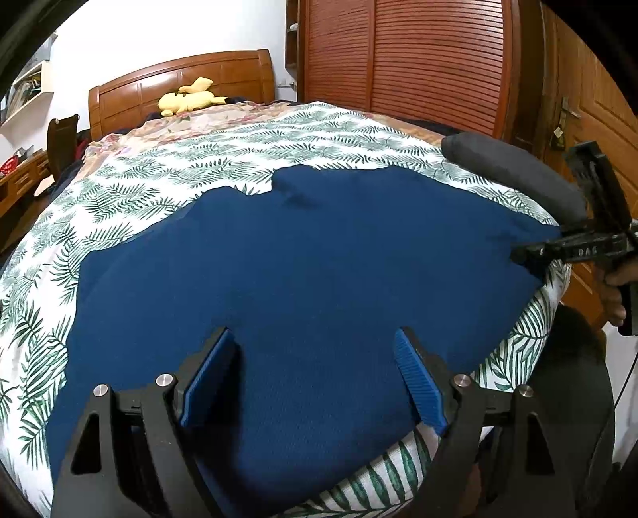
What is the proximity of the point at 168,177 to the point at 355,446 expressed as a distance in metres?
0.535

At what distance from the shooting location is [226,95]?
1.334 metres

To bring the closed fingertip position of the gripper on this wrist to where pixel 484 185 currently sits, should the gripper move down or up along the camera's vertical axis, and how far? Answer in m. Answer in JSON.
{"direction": "up", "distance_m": 0.198}

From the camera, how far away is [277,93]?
1.565 metres

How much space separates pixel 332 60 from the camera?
101.5 centimetres

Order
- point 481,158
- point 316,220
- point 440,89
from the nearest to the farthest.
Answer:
point 316,220
point 481,158
point 440,89

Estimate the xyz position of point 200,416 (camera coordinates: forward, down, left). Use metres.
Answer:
(0.069, 0.051, 0.040)

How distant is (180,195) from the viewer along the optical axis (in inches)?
13.54

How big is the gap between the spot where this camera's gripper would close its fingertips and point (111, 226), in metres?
0.358

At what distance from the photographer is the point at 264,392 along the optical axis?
110mm

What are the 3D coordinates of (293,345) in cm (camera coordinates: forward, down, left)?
(13.2, 4.1, 1.1)

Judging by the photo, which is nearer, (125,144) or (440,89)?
(440,89)

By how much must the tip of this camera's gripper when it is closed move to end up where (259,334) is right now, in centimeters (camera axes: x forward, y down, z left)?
(0.6, 0.2, 3.1)

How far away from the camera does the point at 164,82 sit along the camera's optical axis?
105.1 cm

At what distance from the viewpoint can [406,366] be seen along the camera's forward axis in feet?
0.324

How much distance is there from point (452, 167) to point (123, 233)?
62.0 centimetres

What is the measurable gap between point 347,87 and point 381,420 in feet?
4.626

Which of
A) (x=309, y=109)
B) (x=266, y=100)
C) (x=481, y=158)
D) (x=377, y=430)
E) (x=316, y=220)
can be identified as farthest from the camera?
(x=266, y=100)

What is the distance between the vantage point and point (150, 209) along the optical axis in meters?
0.315

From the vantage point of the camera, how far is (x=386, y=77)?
817mm

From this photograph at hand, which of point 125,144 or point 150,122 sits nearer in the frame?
point 125,144

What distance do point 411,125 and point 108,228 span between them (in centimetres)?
83.2

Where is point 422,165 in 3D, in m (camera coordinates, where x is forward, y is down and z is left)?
(0.458, -0.222, -0.230)

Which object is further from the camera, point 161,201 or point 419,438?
point 161,201

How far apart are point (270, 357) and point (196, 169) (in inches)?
18.28

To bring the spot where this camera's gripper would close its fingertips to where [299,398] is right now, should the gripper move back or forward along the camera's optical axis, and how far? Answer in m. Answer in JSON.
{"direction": "back", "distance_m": 0.021}

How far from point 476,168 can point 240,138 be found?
0.624 m
